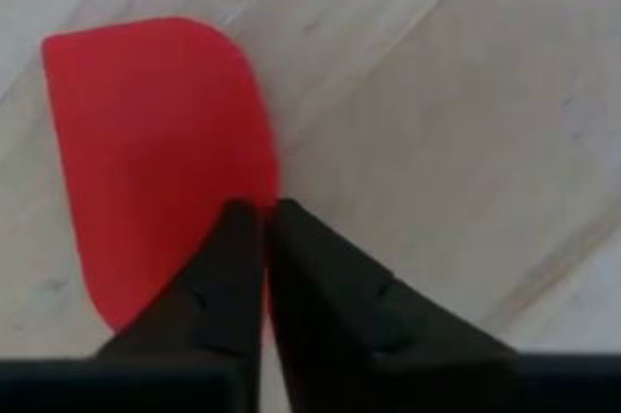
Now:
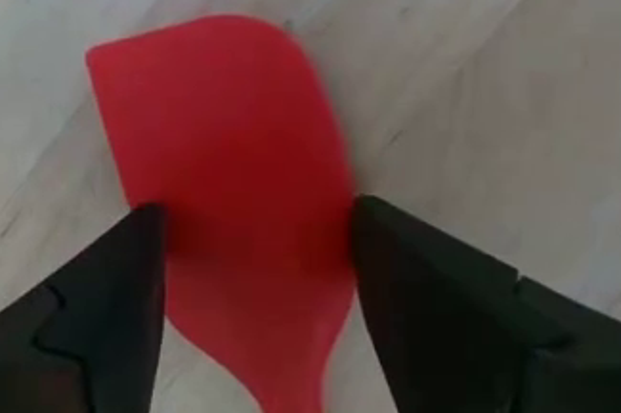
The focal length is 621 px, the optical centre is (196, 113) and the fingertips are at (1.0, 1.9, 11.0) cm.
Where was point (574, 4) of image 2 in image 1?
[466, 31]
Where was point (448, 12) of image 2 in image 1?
[353, 29]
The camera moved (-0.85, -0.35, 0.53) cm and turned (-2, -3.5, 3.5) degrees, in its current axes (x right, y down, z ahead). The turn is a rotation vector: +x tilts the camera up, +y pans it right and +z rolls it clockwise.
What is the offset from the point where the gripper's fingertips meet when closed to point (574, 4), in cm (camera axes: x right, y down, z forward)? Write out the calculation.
In image 1: (466, 31)
Lens distortion: small
Without the rotation = (466, 31) rotated by (2, 3.5, -3.5) degrees = (508, -12)
Shift in x = 508 - 574 = -66 px
Pixels from centre = 508 - 196 = 312 px
Depth = (focal length * move right - pixels from centre * move ahead) / shift = (621 * (-0.85) - 312 * 0.53) / (-66) = (-527.85 - 165.36) / (-66) = -693.21 / (-66) = 10.5 cm
Right of the camera = (x - centre x) * depth / focal length = (574 - 196) * 10.5 / 621 = 6.4 cm
Down from the camera = (y - centre y) * depth / focal length = (4 - 113) * 10.5 / 621 = -1.8 cm
Offset = (right, down, depth) - fingertips = (6.4, -1.8, 10.5) - (1.0, 1.9, 11.0) = (5.4, -3.7, -0.5) cm
Would closing now pinch that exact spot? no
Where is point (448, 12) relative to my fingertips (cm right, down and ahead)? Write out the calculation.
In image 1: (353, 29)
Lens distortion: small
Without the rotation = (353, 29) rotated by (2, 3.5, -3.5) degrees = (389, -6)
Shift in x = 389 - 448 = -59 px
Pixels from centre = 389 - 196 = 193 px
Depth = (focal length * move right - pixels from centre * move ahead) / shift = (621 * (-0.85) - 193 * 0.53) / (-59) = (-527.85 - 102.29) / (-59) = -630.14 / (-59) = 10.7 cm
Right of the camera = (x - centre x) * depth / focal length = (448 - 196) * 10.7 / 621 = 4.3 cm
Down from the camera = (y - centre y) * depth / focal length = (12 - 113) * 10.7 / 621 = -1.7 cm
Offset = (right, down, depth) - fingertips = (4.3, -1.7, 10.7) - (1.0, 1.9, 11.0) = (3.3, -3.6, -0.3) cm
Would closing now pinch that exact spot? no
